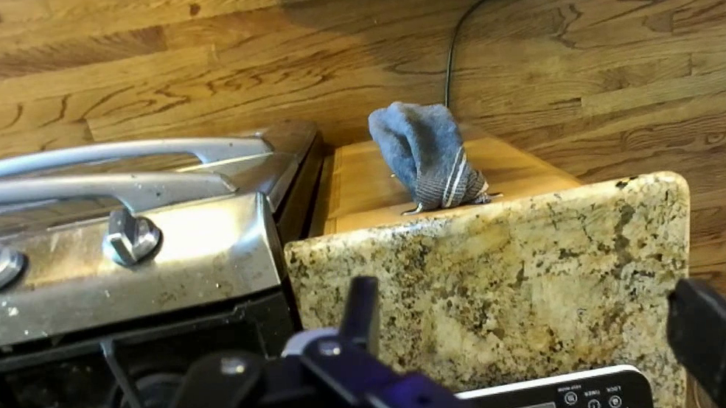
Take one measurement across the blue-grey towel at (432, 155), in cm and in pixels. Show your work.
True size ≈ 10.5 cm
Edge pixels: (393, 175), (463, 140)
Size in pixels = √((463 - 393)² + (175 - 140)²) = 78 px
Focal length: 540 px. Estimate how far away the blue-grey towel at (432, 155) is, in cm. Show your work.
Distance from the camera = focal length × true size / size in pixels = 540 × 10.5 / 78 = 72.7 cm
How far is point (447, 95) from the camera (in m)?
1.439
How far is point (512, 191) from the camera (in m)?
0.669
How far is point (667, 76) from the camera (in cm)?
150.2
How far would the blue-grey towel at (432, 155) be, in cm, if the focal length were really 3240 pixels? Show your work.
Distance from the camera = focal length × true size / size in pixels = 3240 × 10.5 / 78 = 436.2 cm
